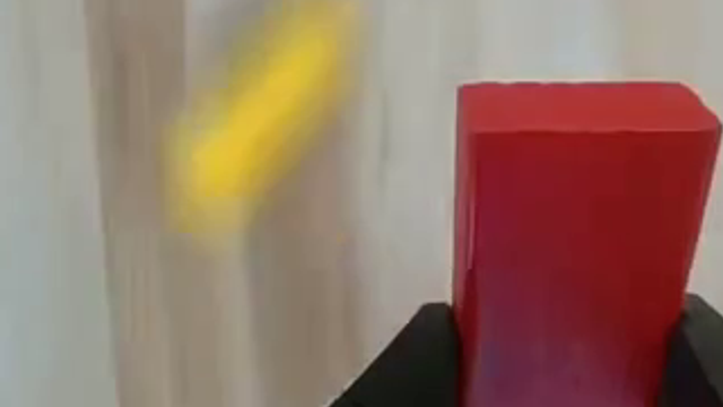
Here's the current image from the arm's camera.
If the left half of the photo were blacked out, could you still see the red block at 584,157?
Yes

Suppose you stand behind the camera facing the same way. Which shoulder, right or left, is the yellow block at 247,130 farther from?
Right

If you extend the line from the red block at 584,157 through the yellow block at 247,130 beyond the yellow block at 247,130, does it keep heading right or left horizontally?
Left

